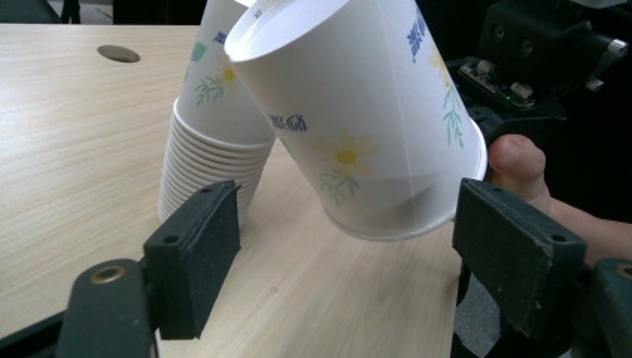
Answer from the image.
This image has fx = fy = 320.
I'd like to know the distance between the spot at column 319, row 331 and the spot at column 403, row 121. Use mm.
194 millimeters

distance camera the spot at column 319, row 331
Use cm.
24.5 centimeters

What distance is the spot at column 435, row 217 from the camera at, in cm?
12.8 centimeters

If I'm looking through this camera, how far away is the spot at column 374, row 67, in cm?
9.8 centimeters

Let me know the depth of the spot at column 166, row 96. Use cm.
40.0 centimeters

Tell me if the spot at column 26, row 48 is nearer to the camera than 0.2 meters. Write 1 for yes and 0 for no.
0

